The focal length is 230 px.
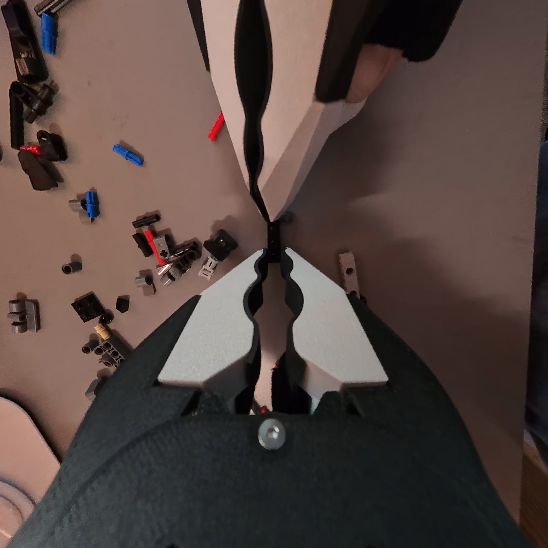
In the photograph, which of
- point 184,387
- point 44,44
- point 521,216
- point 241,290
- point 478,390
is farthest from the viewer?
point 478,390

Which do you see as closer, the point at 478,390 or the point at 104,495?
the point at 104,495

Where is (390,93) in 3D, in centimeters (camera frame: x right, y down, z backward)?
(6.6, -10.2, -13.0)

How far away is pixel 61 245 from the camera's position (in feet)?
0.507

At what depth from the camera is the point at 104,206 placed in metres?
0.148

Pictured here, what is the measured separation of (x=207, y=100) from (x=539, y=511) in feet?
2.777

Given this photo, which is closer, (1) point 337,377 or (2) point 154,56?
(1) point 337,377

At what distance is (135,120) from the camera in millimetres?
135

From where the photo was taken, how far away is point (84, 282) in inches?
6.34

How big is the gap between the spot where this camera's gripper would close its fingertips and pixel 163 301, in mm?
87

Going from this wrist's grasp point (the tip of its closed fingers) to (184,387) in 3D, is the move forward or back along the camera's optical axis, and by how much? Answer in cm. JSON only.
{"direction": "back", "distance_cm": 8.9}

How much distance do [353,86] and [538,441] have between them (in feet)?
0.937

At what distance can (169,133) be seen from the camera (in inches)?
5.38

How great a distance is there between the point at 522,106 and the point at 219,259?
0.194m

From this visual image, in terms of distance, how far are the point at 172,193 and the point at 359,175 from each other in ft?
0.385

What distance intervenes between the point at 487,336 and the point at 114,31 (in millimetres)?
301

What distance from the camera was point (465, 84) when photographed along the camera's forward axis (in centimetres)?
12.8

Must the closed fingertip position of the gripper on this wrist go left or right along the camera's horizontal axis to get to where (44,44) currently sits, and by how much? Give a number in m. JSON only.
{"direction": "left", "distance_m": 0.122}

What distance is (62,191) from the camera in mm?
146

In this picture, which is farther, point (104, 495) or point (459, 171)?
point (459, 171)

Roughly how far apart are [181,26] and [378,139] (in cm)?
12.4

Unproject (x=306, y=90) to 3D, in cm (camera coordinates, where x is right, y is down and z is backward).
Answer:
(1.0, -5.6, -7.0)

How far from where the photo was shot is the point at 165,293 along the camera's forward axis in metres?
0.162

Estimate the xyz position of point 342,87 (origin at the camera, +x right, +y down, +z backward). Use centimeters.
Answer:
(2.1, -5.6, -6.9)

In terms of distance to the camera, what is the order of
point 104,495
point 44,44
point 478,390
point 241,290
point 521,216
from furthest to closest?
point 478,390 > point 521,216 > point 44,44 > point 241,290 > point 104,495

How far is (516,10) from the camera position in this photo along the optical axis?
4.69 inches

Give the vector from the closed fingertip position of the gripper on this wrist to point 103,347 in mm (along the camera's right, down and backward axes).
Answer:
(-123, 68, -14)
